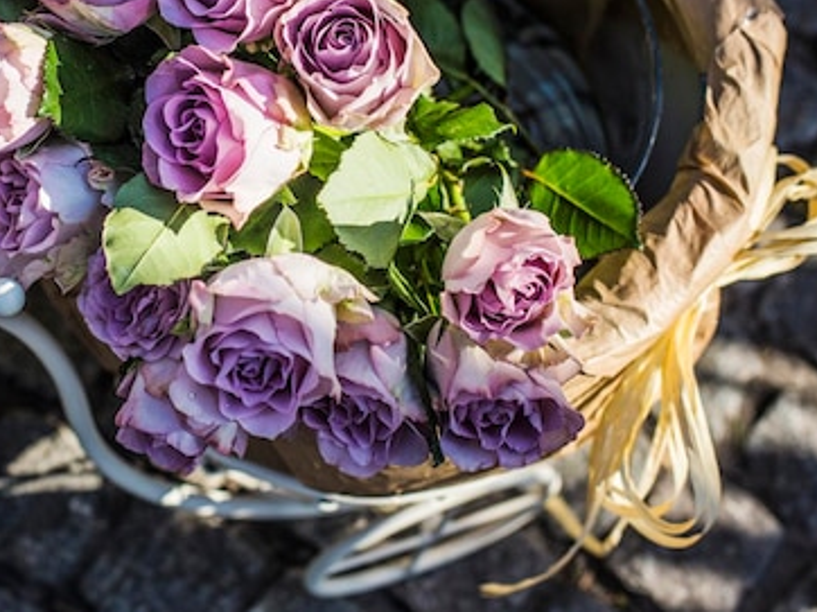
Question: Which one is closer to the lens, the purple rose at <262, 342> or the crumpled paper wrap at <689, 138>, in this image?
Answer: purple rose

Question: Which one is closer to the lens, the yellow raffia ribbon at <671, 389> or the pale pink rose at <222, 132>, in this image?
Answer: pale pink rose

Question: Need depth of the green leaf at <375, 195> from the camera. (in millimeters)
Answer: 777

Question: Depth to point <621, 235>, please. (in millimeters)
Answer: 838

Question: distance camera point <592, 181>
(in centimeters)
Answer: 84.3

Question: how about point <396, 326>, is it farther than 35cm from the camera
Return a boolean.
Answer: true

